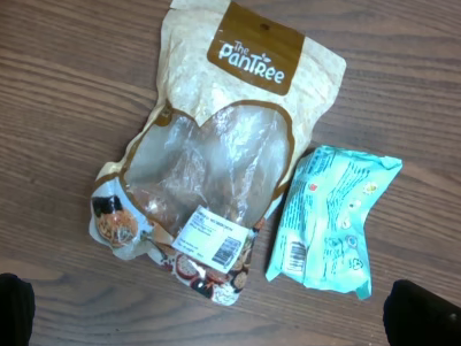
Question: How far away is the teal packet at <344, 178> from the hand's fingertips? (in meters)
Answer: Distance is 0.219 m.

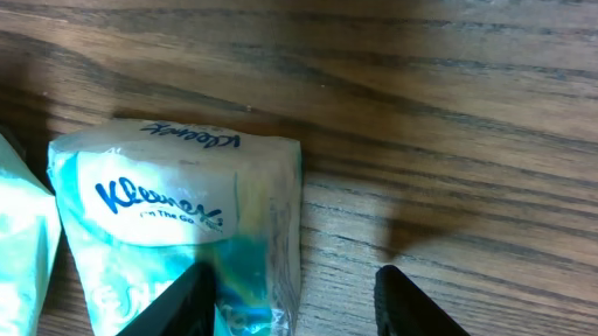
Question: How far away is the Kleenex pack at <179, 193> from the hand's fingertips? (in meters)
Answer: Distance is 0.039 m.

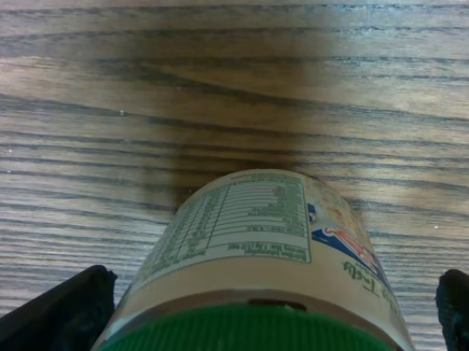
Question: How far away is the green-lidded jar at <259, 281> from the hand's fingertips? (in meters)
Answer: Distance is 0.041 m.

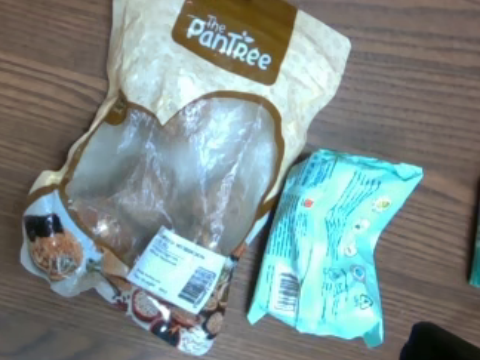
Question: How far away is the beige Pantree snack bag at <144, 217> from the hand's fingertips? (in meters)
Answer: Distance is 0.182 m.

